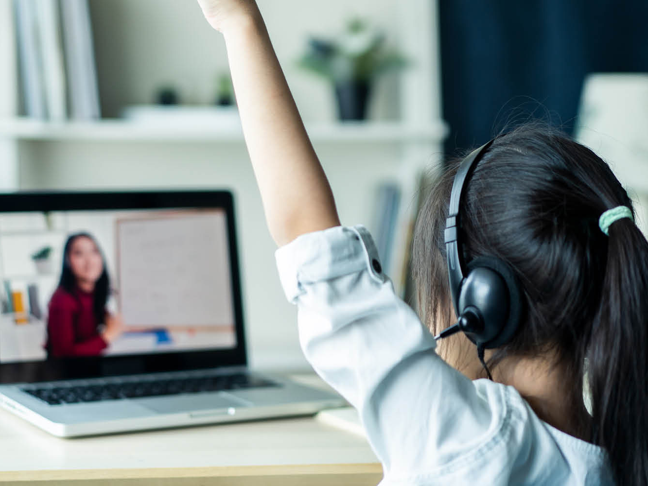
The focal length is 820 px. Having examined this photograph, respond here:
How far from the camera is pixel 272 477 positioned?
786 millimetres

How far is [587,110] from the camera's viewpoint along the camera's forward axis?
2.08 m

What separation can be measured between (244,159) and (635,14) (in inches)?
44.1

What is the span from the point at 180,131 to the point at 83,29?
321 millimetres

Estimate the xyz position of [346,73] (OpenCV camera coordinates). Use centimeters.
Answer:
(5, -41, 202)

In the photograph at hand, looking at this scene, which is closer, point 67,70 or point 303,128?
point 303,128

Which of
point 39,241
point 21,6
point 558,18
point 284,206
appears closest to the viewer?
point 284,206

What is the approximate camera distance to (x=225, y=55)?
6.88ft

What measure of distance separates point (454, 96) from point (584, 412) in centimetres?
158

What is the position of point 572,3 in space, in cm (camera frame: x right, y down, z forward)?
(66, -64, 224)

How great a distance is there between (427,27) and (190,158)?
0.68 m

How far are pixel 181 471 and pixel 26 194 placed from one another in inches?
20.5

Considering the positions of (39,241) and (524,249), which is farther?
(39,241)

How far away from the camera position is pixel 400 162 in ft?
7.27

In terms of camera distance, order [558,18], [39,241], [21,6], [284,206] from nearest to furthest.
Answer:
[284,206]
[39,241]
[21,6]
[558,18]

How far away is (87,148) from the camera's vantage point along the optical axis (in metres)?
2.07

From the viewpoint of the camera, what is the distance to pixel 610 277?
643 millimetres

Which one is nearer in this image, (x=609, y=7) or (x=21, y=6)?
(x=21, y=6)

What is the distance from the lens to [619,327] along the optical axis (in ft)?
2.09

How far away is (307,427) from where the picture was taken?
94 cm

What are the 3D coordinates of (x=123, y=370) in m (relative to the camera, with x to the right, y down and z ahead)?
(-0.28, 0.18, 1.12)

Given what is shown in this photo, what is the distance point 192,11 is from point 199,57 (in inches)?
4.7

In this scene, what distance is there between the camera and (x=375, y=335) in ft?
1.98
